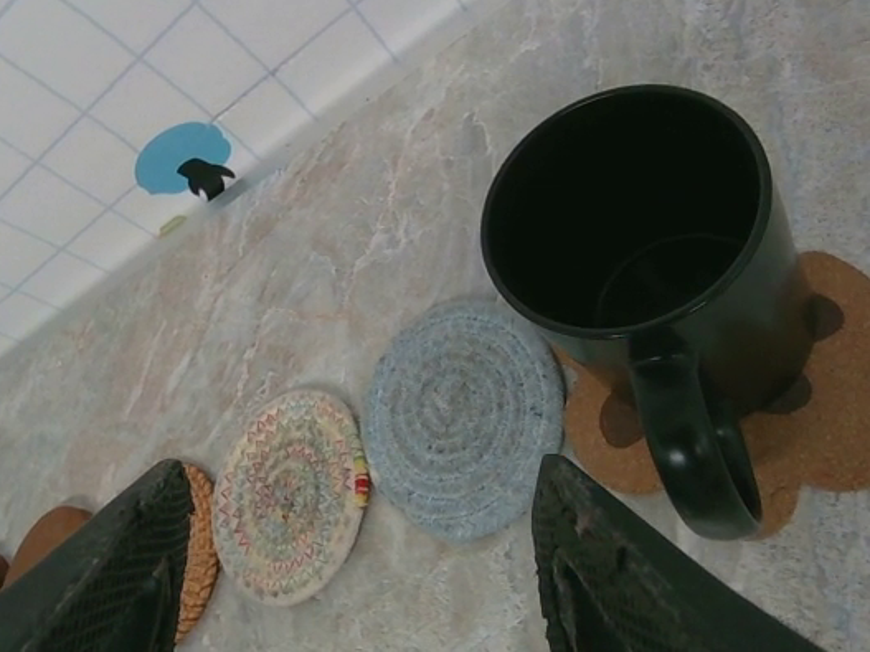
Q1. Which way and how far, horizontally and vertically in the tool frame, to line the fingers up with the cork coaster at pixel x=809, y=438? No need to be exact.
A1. 0.15 meters to the right, 0.07 meters down

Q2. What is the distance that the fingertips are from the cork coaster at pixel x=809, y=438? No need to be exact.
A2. 0.19 meters

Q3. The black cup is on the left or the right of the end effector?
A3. Right

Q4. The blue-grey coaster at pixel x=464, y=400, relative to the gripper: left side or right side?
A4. Right

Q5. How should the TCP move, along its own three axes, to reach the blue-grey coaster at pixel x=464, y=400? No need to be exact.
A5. 0.05 meters to the right, 0.11 meters down, 0.17 meters forward

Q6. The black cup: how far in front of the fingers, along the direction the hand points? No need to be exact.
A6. 0.17 meters

